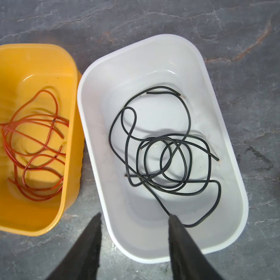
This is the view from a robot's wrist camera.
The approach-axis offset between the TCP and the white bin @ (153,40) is 16 centimetres.
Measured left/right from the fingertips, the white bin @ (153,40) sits 3 centimetres to the right.
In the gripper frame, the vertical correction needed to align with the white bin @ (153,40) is 10 centimetres up.
